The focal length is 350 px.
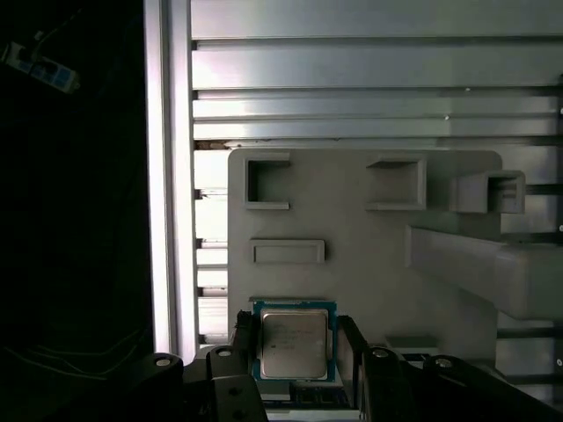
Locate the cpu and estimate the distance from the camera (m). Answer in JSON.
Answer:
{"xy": [294, 345], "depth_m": 0.155}

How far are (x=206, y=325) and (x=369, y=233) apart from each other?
153 mm

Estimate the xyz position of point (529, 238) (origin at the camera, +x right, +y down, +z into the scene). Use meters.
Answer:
(0.205, 0.017, 0.283)

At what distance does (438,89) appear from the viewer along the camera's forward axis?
27.9 cm

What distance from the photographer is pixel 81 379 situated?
1.152m

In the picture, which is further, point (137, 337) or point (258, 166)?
point (137, 337)

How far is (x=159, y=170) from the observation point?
0.922ft

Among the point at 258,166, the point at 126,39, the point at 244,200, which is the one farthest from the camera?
the point at 126,39

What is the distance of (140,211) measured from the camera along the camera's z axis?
1.114m

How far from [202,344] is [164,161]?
0.504ft

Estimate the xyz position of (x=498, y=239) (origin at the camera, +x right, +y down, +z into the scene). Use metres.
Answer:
(0.176, 0.018, 0.278)

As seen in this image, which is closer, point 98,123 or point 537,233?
point 537,233

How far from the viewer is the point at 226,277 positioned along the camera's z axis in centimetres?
28.6

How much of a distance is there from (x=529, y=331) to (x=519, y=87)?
0.201 m

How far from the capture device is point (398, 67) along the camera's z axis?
0.277 meters

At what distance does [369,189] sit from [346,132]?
0.164 feet

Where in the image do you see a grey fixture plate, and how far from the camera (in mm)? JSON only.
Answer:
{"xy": [351, 229], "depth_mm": 276}

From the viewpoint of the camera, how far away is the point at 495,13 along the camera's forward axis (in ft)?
0.898

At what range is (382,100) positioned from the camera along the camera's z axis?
0.917 ft
